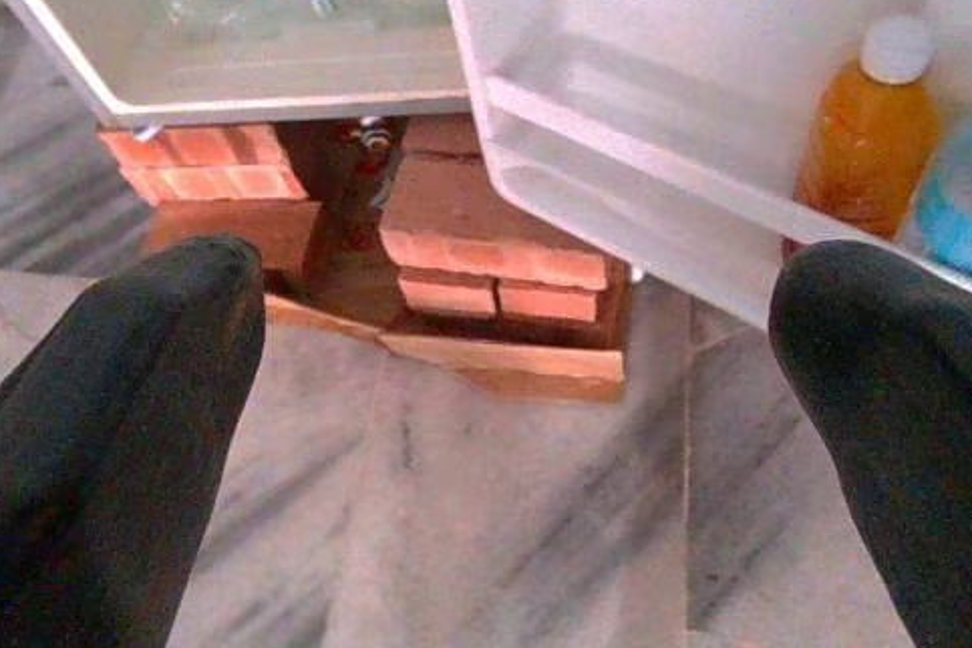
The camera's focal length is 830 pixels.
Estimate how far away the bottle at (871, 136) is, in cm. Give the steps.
Real size ≈ 10.9 cm
Edge pixels: (836, 216), (922, 23)
Size in pixels = √((922 − 836)² + (216 − 23)²) = 211 px
Depth = focal length × real size / size in pixels = 830 × 10.9 / 211 = 42.9 cm
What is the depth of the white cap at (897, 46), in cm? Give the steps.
Real size ≈ 3.1 cm
Edge pixels: (897, 17), (897, 83)
Size in pixels = 83 − 17 = 66 px
Depth = focal length × real size / size in pixels = 830 × 3.1 / 66 = 39.0 cm
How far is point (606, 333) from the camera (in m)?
0.801
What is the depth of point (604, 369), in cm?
79.7
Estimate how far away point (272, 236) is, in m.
0.920
